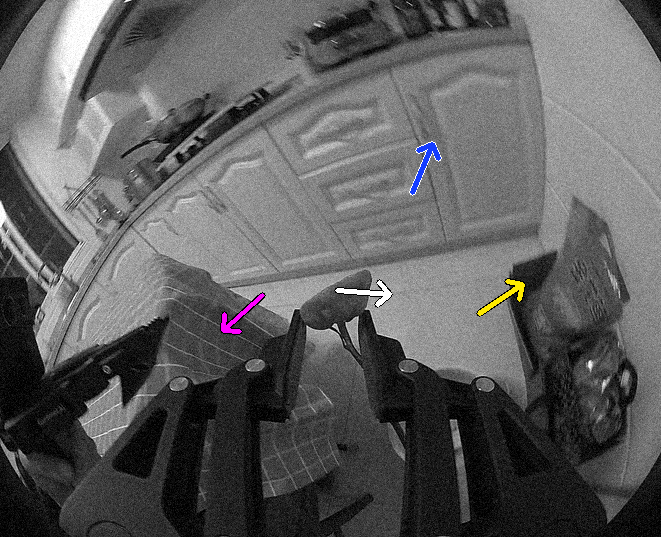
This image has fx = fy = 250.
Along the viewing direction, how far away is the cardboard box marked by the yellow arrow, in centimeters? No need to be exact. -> around 65 centimeters
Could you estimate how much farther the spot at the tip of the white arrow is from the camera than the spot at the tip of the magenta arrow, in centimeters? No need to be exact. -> around 63 centimeters
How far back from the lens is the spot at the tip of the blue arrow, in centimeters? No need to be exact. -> around 65 centimeters
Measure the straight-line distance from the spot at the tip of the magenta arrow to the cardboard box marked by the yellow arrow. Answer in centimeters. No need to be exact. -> around 84 centimeters
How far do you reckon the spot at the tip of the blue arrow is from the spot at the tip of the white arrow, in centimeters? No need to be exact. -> around 61 centimeters
